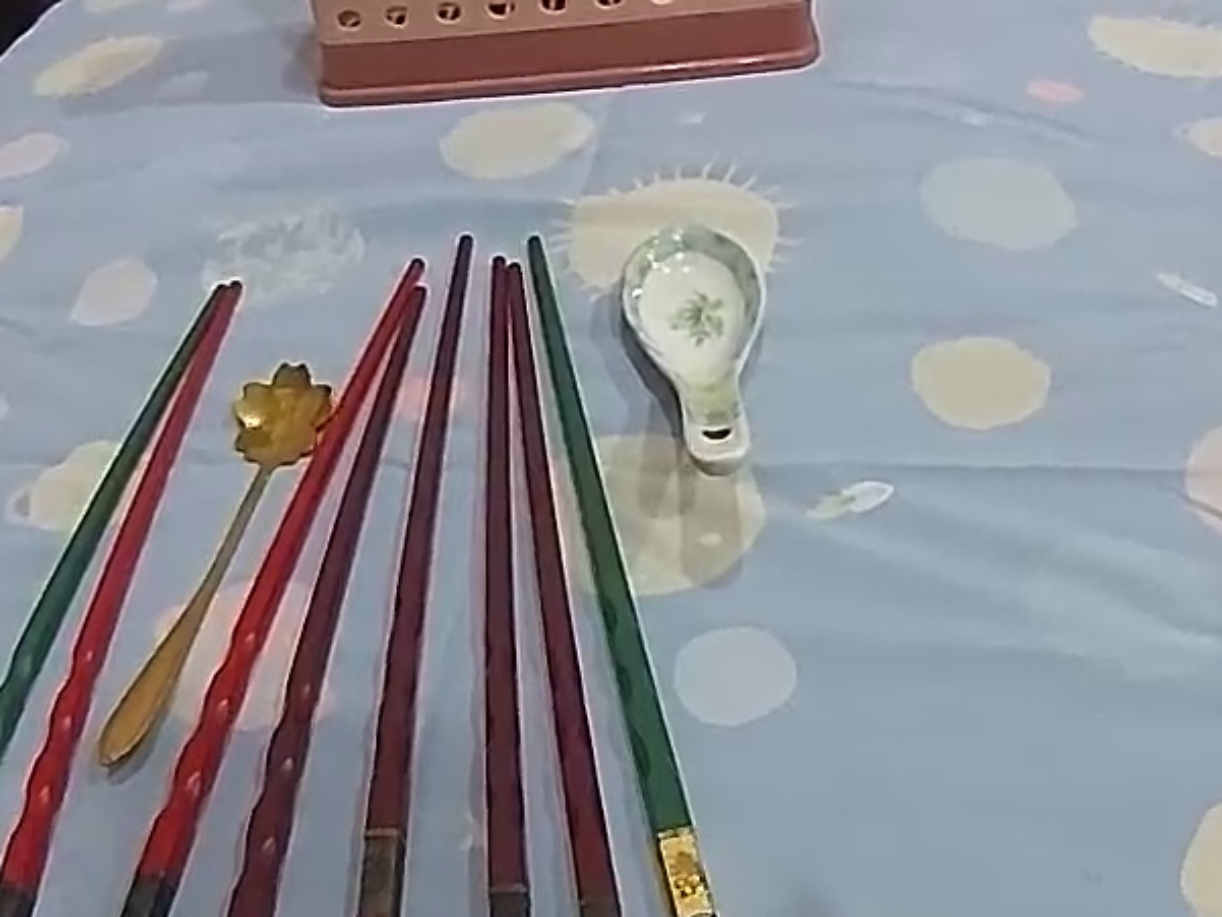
I need the width of the white ceramic spoon @ x=700, y=326. I need it in millimetres. Roughly is fine. Use a full sentence.
Edge to edge, the white ceramic spoon @ x=700, y=326 spans 32 mm.
Distance, the gold flower-shaped spoon @ x=218, y=549 to the white ceramic spoon @ x=700, y=326? I need it in millimetres. Roughly is fine. Use a full sentence.
From the gold flower-shaped spoon @ x=218, y=549 to the white ceramic spoon @ x=700, y=326 it is 136 mm.
Where along the depth axis is the gold flower-shaped spoon @ x=218, y=549, counting from the camera? I need it in millimetres. Roughly is fine. Use a full sentence.
The photo places the gold flower-shaped spoon @ x=218, y=549 at a depth of 281 mm.
